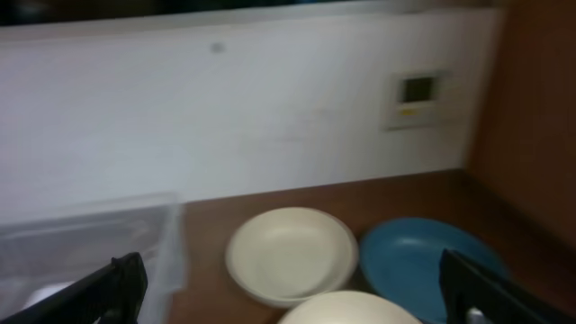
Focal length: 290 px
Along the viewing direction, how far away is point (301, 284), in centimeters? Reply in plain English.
Looking through the camera, point (301, 284) is about 46.6 cm away.
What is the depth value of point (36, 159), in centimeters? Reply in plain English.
In this image, the depth of point (36, 159) is roughly 60.8 cm.
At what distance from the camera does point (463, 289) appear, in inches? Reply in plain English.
Looking through the camera, point (463, 289) is about 3.1 in away.
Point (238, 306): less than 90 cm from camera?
Yes
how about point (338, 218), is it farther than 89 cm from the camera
No
